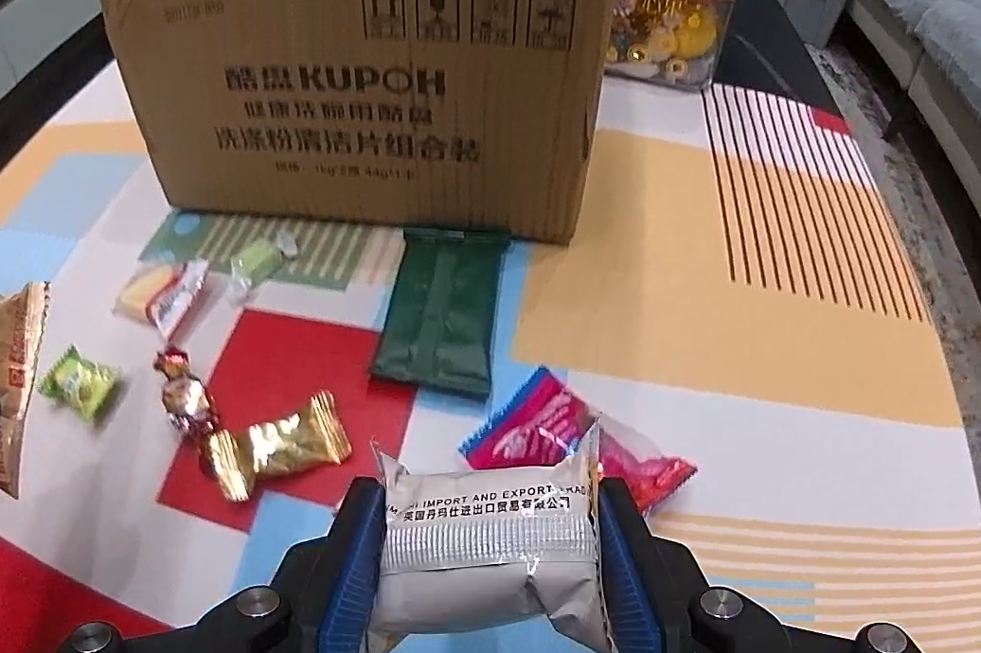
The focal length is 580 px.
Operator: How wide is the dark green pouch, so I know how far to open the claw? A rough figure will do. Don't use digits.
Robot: five centimetres
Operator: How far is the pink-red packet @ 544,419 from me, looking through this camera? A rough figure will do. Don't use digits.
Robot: twenty-one centimetres
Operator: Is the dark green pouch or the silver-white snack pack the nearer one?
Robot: the silver-white snack pack
